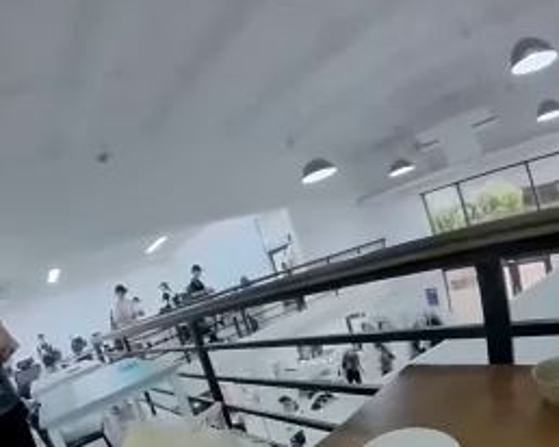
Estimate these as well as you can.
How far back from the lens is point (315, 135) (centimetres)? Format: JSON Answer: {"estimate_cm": 598}
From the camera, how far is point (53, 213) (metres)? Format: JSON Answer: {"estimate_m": 3.86}
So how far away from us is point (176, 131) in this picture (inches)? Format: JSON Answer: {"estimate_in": 184}
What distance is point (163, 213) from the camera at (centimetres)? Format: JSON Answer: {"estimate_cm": 483}
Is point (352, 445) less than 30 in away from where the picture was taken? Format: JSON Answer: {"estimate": true}
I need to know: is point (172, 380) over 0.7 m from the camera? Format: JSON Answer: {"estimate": true}
